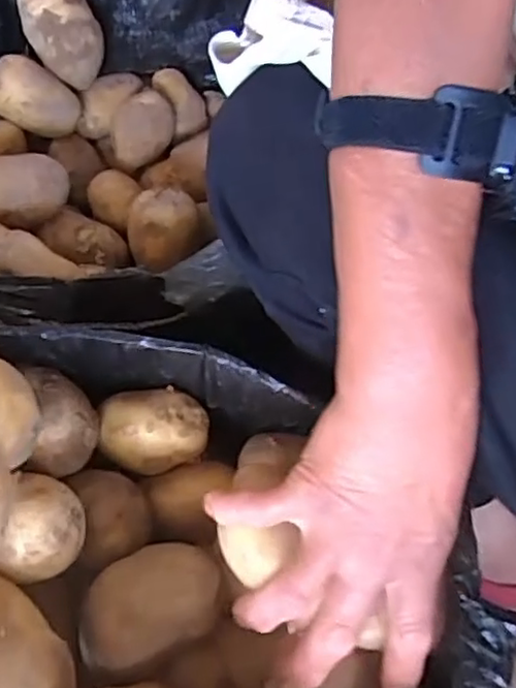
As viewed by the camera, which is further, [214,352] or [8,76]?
[8,76]

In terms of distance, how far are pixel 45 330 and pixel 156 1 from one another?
413 millimetres

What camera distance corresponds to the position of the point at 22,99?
0.636 metres

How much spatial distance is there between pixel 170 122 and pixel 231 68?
1.062 feet

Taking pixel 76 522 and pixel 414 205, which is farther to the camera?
pixel 76 522

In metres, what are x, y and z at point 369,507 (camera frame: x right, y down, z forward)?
(0.051, 0.074, 0.332)

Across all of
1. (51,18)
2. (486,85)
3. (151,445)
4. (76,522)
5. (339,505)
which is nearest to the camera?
(486,85)

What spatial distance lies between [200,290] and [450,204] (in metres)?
0.249

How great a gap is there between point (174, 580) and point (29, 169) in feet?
1.224

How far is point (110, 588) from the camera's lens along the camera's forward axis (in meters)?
0.424

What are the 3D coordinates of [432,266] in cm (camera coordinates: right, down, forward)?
(7.2, -3.3, 28.0)

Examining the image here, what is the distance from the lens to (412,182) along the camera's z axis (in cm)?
26.7

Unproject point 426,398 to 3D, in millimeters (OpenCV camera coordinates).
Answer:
(71, 21, 300)

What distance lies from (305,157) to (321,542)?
0.198 m

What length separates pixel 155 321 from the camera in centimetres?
48.9

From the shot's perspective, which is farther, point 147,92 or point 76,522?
point 147,92

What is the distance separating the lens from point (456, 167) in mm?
262

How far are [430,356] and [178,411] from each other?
0.771 feet

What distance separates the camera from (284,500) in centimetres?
35.4

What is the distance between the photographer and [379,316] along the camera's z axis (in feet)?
0.964

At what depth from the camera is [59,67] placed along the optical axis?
65.8 cm

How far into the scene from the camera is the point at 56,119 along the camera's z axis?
0.664 m

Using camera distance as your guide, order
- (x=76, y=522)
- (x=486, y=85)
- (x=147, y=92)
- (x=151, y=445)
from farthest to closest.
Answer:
(x=147, y=92) > (x=151, y=445) > (x=76, y=522) > (x=486, y=85)
